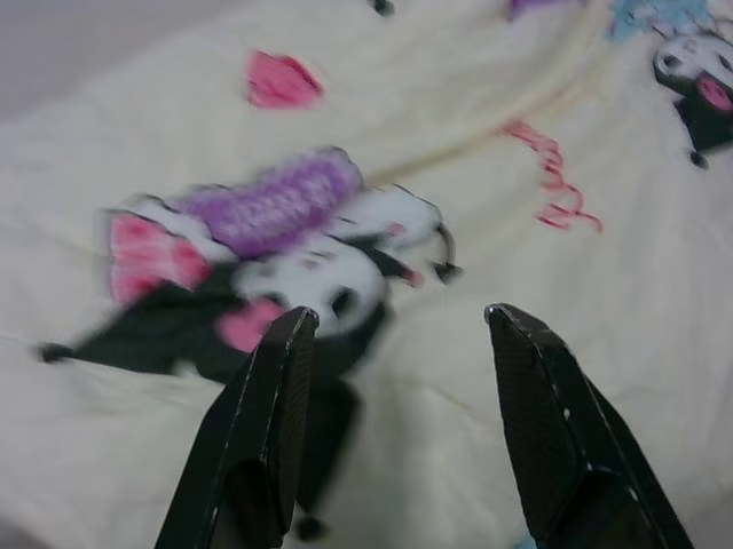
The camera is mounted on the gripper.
<question>How far are the point at (623, 477) and the point at (609, 332) from each other? Use inches. Just the number.</question>
<answer>10.7</answer>
<question>How far does the point at (167, 199) lie from the point of view of this shot? Use inches. Just the number.</question>
<answer>13.2</answer>
<question>Estimate the camera's range to the point at (623, 477). Use inches. Just the number.</question>
<answer>2.5</answer>
<question>Please report the distance between the lens and the point at (156, 104). Use inches. Just the number.</question>
<answer>14.9</answer>
<question>Estimate how far the point at (156, 104) lies from the point at (167, 199) in the physical scene. Use inches. Just the number.</question>
<answer>3.9</answer>
<question>I want to know how far the point at (277, 368) is from the camera. Use inches. Just the number.</question>
<answer>3.2</answer>
